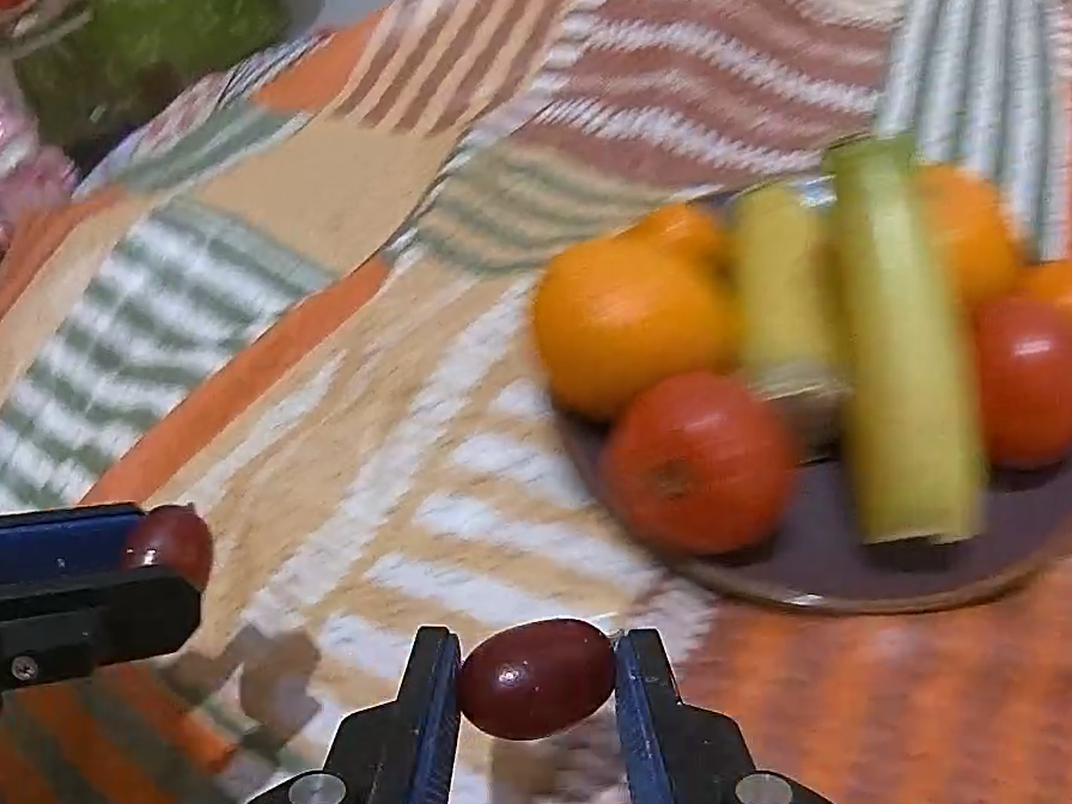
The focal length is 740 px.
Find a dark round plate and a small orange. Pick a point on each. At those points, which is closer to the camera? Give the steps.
Dark round plate: pixel (814, 565), depth ≈ 17.7 cm
Small orange: pixel (621, 316), depth ≈ 19.8 cm
Comparison: 17.7 < 19.8
Answer: dark round plate
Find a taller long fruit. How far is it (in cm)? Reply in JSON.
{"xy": [913, 445], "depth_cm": 16.1}
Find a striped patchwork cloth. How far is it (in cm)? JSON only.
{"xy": [156, 342], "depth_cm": 30.4}
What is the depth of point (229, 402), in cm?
26.5
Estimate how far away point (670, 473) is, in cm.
16.9
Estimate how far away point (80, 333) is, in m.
0.300
